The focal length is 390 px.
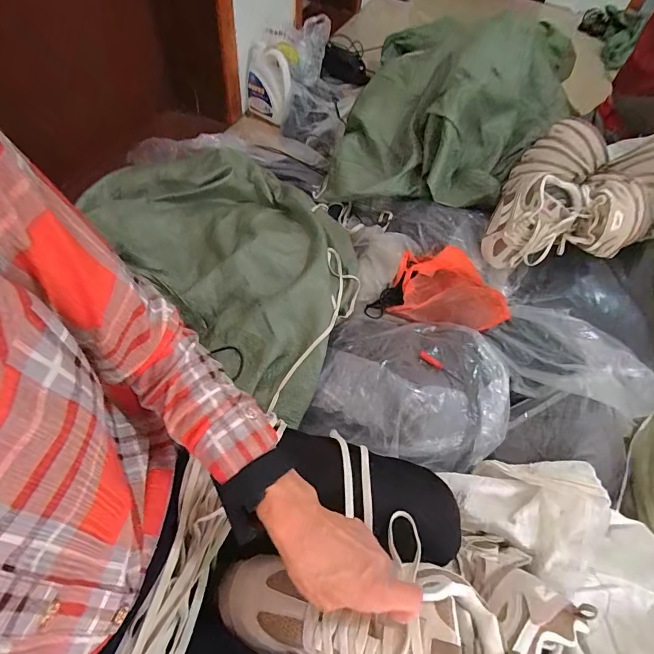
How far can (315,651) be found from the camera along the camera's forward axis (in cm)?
34.0

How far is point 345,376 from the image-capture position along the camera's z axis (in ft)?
2.37

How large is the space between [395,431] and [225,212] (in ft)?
2.03

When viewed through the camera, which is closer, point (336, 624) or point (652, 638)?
point (336, 624)

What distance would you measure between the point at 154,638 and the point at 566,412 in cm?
74.4

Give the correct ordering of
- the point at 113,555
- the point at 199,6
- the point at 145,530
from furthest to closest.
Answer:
the point at 199,6 > the point at 145,530 > the point at 113,555

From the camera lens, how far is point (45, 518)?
19.2 cm

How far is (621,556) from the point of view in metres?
0.69

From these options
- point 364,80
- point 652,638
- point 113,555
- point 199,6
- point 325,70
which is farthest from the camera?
point 325,70

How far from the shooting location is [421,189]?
1.05 metres

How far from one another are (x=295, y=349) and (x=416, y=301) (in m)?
0.32

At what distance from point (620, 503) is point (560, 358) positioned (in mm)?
301

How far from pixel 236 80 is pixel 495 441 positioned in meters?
1.45

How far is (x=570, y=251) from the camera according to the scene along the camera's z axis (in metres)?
0.92

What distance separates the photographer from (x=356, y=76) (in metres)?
1.70

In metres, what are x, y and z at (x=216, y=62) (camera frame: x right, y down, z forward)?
(-0.384, -0.923, 1.369)

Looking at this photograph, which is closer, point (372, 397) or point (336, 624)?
point (336, 624)

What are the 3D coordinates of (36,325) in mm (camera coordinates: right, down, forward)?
(-138, -1, 187)

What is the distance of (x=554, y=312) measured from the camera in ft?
2.95

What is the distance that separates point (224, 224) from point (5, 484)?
801mm

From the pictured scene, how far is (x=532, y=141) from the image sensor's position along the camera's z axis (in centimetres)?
107.1

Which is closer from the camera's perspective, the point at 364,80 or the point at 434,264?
the point at 434,264

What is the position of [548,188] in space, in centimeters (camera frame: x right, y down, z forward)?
(50.0, -31.3, 88.9)
